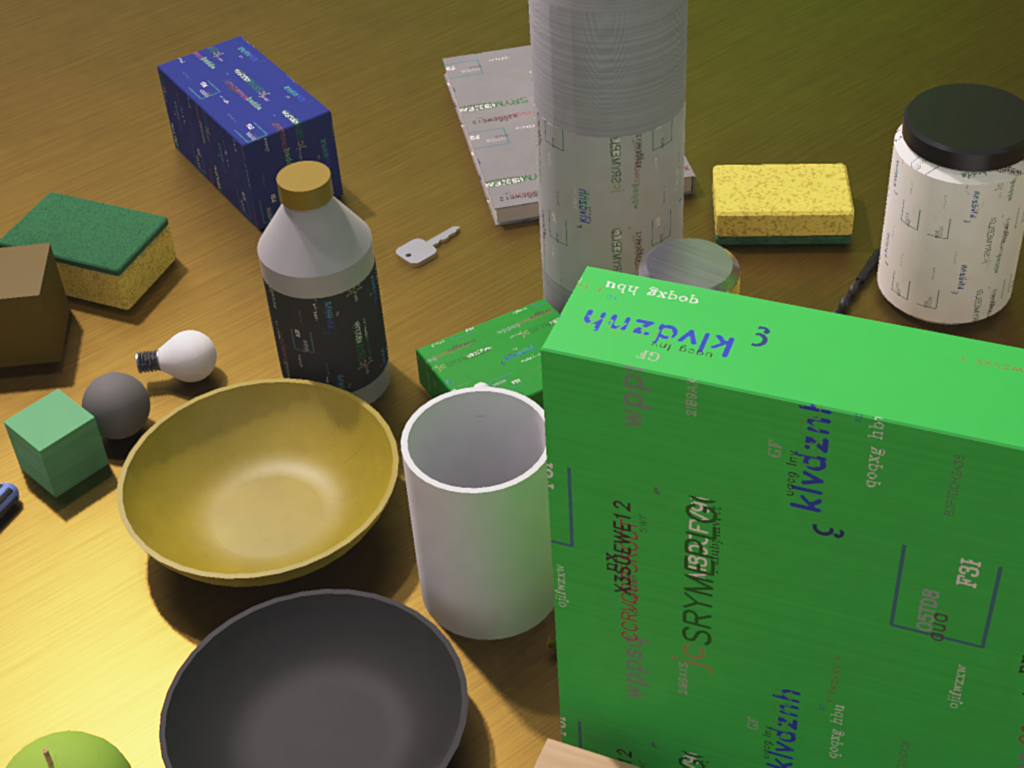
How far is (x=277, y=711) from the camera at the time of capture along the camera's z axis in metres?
0.788

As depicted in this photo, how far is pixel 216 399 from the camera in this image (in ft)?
3.012

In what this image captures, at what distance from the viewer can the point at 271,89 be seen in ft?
3.629

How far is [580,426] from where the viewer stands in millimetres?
608

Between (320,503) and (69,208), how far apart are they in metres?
0.321

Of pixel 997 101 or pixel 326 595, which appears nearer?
pixel 326 595

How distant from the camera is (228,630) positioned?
799 millimetres

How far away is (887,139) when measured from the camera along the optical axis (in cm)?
114.4

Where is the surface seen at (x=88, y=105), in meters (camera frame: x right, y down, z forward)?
(-0.331, -0.218, 1.239)

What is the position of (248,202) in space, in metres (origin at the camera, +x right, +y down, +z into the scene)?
(-0.182, -0.125, 1.094)

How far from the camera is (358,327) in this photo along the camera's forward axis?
0.921 metres

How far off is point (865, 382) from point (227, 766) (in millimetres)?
377

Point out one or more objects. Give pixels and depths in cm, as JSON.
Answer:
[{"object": "box", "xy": [245, 124], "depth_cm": 107.4}, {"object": "bowl", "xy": [258, 481], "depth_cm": 91.0}]

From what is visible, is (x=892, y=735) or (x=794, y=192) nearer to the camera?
(x=892, y=735)

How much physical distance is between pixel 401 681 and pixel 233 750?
0.088 meters

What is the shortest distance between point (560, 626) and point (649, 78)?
1.072 ft

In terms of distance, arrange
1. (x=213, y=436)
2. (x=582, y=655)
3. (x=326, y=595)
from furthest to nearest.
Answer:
(x=213, y=436) → (x=326, y=595) → (x=582, y=655)

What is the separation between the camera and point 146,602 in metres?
0.851
